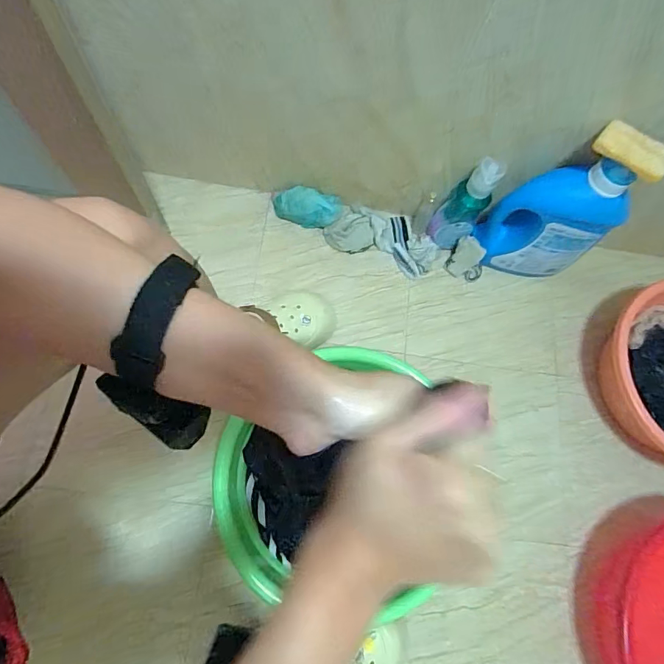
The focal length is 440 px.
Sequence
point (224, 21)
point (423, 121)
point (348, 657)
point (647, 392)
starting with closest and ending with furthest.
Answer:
point (348, 657), point (224, 21), point (423, 121), point (647, 392)

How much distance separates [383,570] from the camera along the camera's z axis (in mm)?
214

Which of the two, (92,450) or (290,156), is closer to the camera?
(92,450)

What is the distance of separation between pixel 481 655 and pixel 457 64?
33.61 inches

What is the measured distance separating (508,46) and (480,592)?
0.78m

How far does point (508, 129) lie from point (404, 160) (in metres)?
0.17

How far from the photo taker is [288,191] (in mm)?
827

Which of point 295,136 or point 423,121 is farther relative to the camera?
point 295,136

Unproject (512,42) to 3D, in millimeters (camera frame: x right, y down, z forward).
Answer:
(225, -360, 545)

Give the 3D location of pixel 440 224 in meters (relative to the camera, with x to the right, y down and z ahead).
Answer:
(0.199, -0.198, 0.803)

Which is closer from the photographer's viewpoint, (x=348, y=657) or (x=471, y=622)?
(x=348, y=657)

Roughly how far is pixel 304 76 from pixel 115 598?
2.690ft

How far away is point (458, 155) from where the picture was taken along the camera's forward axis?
71.8 centimetres

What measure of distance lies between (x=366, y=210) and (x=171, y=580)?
28.21 inches

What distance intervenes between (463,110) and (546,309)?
1.389ft

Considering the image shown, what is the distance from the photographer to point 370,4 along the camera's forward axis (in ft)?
1.75

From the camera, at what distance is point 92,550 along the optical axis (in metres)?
0.67

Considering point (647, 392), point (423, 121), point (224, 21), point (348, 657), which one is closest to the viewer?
point (348, 657)

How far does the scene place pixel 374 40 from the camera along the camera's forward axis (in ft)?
1.89

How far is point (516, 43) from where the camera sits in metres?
0.55

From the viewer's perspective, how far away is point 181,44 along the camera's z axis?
611 mm

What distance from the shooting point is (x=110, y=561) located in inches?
26.34

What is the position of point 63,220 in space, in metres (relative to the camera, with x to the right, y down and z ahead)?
(-0.145, -0.060, 0.237)
